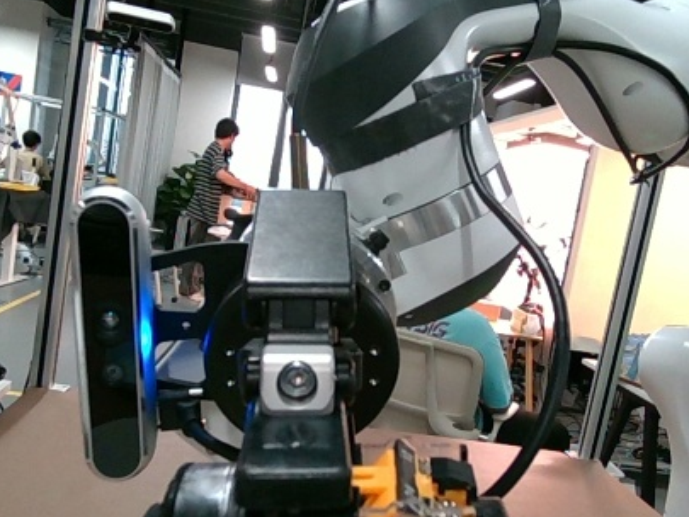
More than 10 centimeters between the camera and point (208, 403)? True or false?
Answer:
True
